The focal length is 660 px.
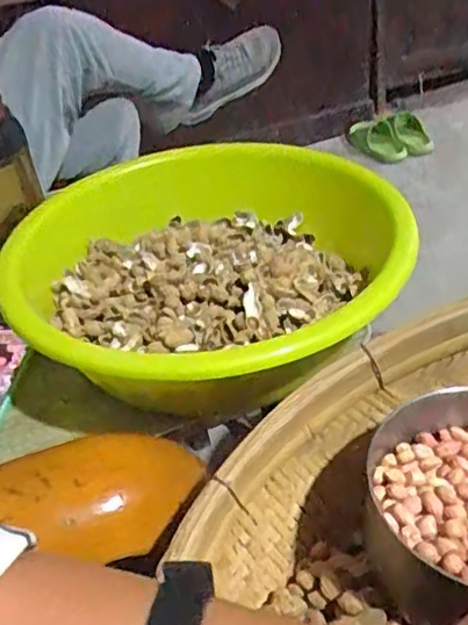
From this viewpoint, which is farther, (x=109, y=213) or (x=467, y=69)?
(x=467, y=69)

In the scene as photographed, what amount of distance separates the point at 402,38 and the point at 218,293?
164.1 centimetres

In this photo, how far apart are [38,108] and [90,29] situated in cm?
17.6

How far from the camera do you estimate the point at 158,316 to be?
0.539 metres

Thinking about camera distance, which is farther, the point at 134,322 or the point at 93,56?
the point at 93,56

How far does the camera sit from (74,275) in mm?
593

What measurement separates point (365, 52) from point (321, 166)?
1.440m

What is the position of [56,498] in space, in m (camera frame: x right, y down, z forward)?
(-0.116, 0.121, 0.423)

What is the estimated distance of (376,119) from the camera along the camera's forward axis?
2021 millimetres

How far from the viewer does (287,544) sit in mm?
423

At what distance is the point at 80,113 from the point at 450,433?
888 millimetres

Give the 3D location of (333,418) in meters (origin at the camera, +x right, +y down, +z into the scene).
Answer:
(0.065, 0.070, 0.433)

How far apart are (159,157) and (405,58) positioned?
4.944 ft

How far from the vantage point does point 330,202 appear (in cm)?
63.6

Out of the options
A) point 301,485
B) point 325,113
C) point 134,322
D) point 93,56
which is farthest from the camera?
point 325,113

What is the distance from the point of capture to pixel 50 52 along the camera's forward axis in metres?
0.989

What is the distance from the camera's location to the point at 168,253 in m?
0.612

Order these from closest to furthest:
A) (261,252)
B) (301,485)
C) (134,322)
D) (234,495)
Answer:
(234,495), (301,485), (134,322), (261,252)

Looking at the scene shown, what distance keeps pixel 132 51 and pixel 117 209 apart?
1.629 feet

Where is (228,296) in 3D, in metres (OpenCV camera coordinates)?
(-0.005, -0.012, 0.533)

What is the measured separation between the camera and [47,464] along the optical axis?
1.442 feet

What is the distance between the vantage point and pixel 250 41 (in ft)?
4.675
